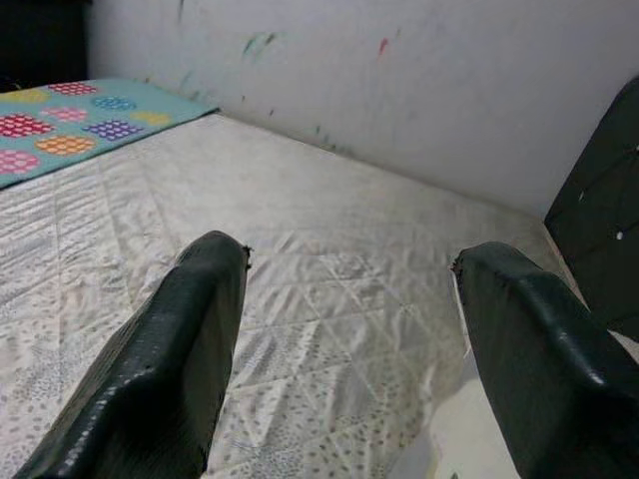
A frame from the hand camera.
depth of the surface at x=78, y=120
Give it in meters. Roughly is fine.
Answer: 1.12 m
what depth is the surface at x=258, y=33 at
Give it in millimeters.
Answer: 1327 mm
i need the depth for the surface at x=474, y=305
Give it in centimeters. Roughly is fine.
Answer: 9 cm
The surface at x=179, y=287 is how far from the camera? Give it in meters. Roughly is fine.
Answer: 0.07 m
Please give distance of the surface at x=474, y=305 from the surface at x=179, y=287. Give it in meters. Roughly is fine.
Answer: 0.07 m
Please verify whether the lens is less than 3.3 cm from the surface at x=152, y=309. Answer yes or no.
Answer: no
